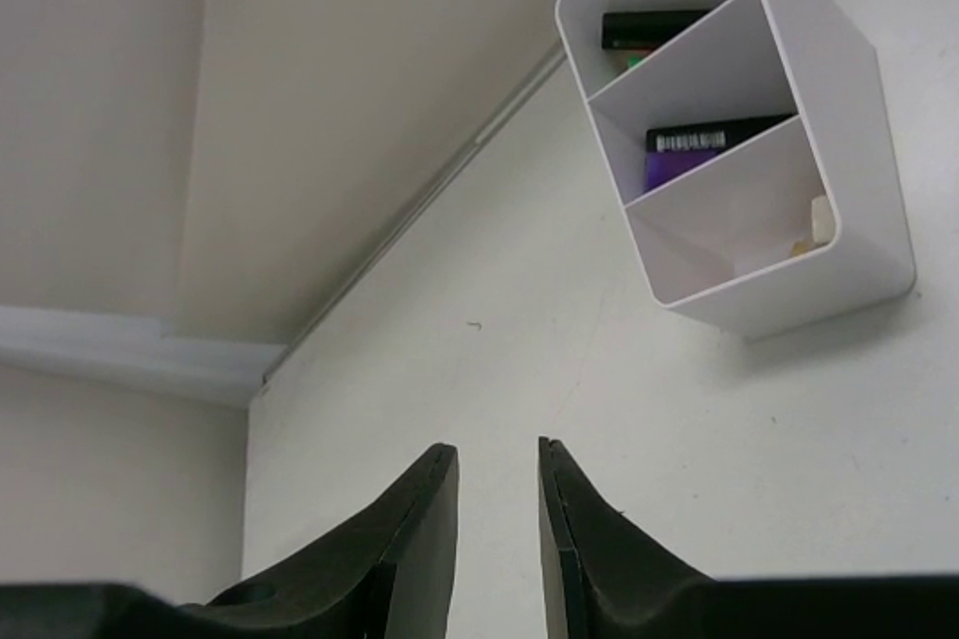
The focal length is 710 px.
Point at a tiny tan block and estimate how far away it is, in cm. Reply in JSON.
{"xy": [819, 225], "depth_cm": 27.8}
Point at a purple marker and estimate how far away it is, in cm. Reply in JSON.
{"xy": [690, 160], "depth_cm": 32.7}
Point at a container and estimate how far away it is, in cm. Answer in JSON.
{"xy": [843, 198], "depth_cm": 27.2}
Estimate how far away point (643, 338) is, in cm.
43.4
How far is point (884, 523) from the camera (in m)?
0.302
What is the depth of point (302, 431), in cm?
81.1
